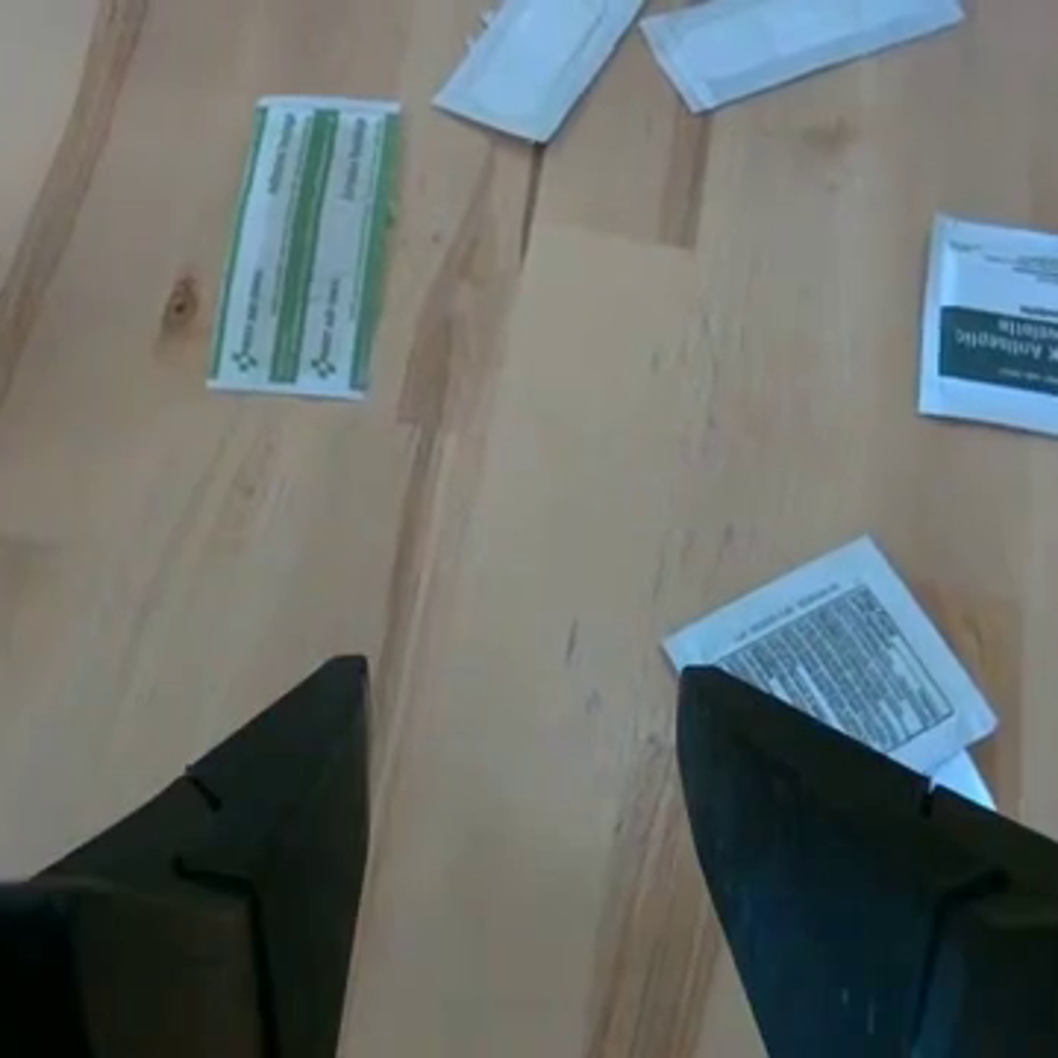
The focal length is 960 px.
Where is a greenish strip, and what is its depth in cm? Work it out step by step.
Pixel: (307, 201)
Endpoints: (230, 234), (387, 258)
Size in pixels = sqrt((387 - 230)^2 + (258 - 234)^2) = 159 px
Physical size: about 4.2 cm
Distance = focal length * physical size / size in pixels = 960 * 4.2 / 159 = 25.4 cm
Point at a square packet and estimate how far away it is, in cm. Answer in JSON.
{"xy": [839, 648], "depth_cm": 21.3}
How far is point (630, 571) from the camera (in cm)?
22.2
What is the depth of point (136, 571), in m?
0.222
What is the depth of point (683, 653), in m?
0.215
